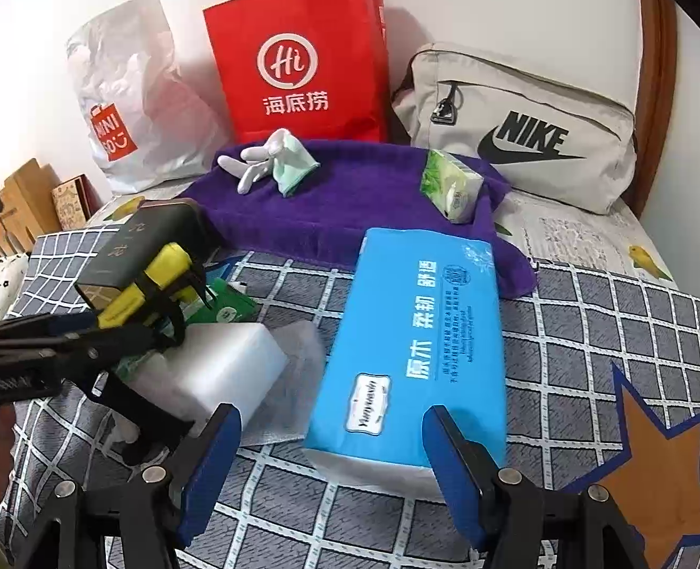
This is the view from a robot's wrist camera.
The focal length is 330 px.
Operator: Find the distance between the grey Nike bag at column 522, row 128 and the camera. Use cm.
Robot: 32.8 centimeters
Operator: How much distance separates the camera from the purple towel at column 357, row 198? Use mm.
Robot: 358 millimeters
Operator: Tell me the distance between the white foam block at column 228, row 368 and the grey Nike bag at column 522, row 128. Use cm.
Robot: 39.9 centimeters
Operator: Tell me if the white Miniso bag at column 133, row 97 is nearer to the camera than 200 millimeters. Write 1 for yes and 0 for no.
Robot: 0
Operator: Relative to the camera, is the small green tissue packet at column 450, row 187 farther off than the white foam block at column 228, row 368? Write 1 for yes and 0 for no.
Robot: 1
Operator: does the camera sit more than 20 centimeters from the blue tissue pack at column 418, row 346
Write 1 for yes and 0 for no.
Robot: 0
